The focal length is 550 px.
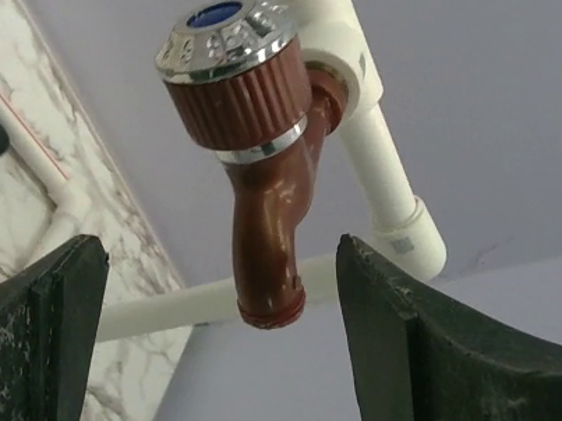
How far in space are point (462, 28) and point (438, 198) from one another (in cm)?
20.4

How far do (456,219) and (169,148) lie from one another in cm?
36.9

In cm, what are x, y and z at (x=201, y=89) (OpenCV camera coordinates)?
(-2.0, -3.1, 13.7)

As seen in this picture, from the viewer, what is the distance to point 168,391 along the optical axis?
0.716 metres

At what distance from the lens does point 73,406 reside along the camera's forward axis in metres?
0.120

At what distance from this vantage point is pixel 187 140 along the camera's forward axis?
687 millimetres

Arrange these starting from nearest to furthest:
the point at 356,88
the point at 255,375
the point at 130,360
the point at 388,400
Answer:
the point at 388,400
the point at 356,88
the point at 130,360
the point at 255,375

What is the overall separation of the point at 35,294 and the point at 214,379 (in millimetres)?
673

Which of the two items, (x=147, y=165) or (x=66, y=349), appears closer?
(x=66, y=349)

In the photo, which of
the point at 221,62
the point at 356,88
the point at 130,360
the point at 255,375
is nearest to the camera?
the point at 221,62

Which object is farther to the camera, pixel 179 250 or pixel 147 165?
pixel 179 250

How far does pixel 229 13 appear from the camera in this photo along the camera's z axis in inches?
5.73

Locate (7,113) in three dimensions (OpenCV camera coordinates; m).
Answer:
(-0.271, -0.096, 0.516)

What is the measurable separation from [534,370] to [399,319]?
31 millimetres

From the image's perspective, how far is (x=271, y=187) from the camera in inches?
6.17

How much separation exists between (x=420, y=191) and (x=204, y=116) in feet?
1.844

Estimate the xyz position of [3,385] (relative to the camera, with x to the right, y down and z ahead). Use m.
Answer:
(-0.044, 0.028, 0.085)

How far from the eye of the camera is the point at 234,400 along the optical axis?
69.2 centimetres

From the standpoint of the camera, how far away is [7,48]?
22.55 inches

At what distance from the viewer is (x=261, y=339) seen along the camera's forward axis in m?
0.770

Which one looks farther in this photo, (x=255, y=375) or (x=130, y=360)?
(x=255, y=375)

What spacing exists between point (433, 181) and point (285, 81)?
549 mm

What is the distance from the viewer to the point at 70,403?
11.9 cm
